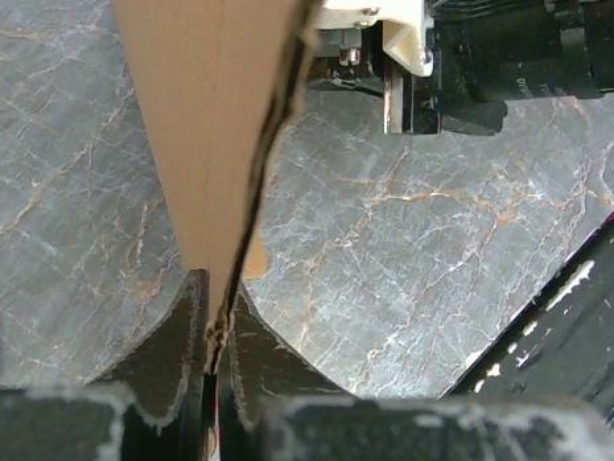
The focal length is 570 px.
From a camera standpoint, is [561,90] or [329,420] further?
[561,90]

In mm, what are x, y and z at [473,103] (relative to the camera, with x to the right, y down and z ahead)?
(59, -46, 215)

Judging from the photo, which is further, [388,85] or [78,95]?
[78,95]

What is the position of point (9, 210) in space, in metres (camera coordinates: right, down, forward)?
(-0.145, -0.009, 0.260)

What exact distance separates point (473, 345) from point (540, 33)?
0.591 ft

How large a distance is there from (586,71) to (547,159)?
0.631ft

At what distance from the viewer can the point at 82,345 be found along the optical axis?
0.25m

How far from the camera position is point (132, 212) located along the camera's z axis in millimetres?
279

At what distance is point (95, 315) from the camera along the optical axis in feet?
0.85

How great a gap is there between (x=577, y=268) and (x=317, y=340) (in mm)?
163

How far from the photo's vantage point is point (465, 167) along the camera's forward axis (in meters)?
0.35

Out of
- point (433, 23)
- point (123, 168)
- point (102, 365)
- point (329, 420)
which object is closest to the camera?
point (329, 420)

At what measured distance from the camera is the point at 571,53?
0.596ft

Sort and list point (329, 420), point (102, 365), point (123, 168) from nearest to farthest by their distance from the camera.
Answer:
point (329, 420) < point (102, 365) < point (123, 168)

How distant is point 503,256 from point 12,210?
264 mm

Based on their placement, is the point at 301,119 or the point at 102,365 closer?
the point at 102,365

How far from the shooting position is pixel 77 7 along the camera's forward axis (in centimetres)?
30.2

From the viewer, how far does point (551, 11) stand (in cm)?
17.8

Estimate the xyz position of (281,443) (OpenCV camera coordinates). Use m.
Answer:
(-0.002, 0.012, 0.033)

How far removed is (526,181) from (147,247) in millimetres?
226

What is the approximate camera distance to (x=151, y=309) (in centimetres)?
26.9

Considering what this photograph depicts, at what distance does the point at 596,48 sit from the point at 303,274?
166 mm

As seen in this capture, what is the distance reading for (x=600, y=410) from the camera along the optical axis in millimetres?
325
